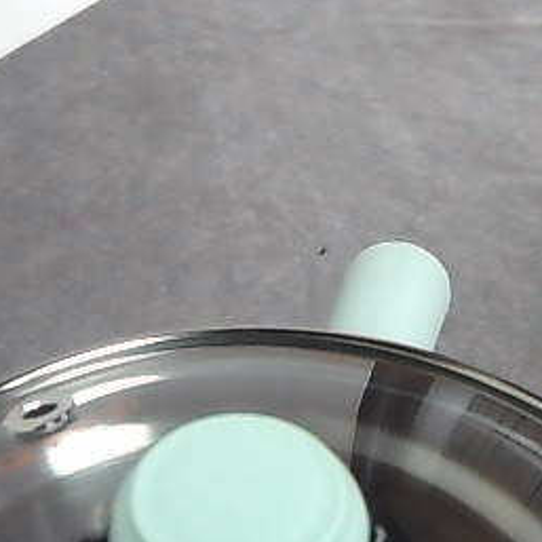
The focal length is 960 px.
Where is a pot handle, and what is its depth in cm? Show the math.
Pixel: (389, 292)
Edge pixels: (342, 280), (449, 302)
Span in pixels = √((449 − 342)² + (302 − 280)²) = 109 px
True span ≈ 3.1 cm
Distance = focal length × true span ÷ span in pixels = 960 × 3.1 ÷ 109 = 27.3 cm
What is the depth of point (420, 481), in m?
0.192
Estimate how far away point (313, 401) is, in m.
0.203
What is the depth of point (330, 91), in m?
0.602
